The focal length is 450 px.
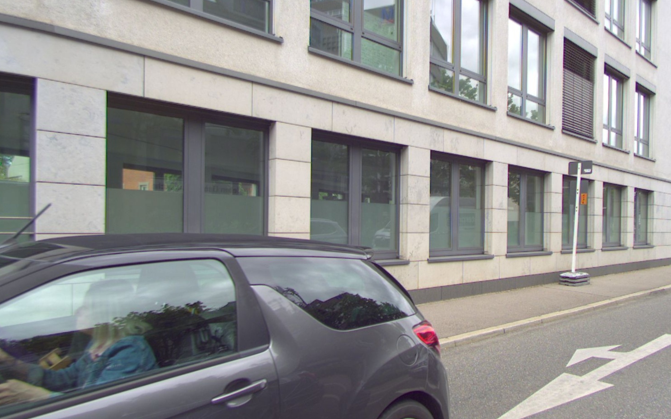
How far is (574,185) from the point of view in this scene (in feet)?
37.2

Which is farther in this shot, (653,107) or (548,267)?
(653,107)

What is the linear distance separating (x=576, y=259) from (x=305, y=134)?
27.1 feet

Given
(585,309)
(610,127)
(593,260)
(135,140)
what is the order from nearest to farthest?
(585,309), (135,140), (593,260), (610,127)

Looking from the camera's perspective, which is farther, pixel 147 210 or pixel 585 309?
pixel 585 309

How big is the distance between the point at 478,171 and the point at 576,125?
438 cm

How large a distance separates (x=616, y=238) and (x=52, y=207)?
1554cm

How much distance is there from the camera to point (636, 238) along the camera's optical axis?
14.8 meters

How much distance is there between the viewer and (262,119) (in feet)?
20.9

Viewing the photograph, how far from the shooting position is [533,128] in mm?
10727

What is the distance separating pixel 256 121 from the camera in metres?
6.39

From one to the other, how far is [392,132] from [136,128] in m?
4.37

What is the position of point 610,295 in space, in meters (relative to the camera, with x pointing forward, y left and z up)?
(9.22, -5.81, -1.75)

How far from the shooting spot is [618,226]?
1478 cm

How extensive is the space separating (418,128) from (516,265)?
13.9 ft

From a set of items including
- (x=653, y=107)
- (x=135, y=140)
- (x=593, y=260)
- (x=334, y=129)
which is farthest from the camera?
(x=653, y=107)

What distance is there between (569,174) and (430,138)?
20.2 ft

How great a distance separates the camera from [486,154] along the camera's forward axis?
9.45m

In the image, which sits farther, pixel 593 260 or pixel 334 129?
pixel 593 260

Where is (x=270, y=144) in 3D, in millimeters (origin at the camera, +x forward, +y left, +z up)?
(6431, 901, 884)

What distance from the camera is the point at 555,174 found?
11360 millimetres

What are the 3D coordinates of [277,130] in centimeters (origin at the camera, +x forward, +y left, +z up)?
(635, 80, 106)

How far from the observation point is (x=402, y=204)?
8.09 meters
